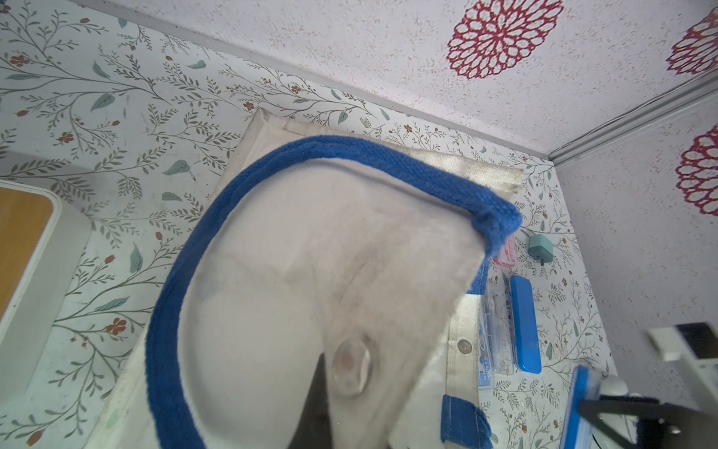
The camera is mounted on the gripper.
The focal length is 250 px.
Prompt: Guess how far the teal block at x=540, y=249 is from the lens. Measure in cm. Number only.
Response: 51.9

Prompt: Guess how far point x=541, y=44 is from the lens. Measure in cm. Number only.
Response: 45.0

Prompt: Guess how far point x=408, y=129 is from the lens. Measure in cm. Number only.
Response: 50.6

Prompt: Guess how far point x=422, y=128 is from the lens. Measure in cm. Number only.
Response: 52.2

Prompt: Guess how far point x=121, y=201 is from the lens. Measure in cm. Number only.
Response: 29.3

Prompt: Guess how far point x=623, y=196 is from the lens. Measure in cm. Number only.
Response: 62.2

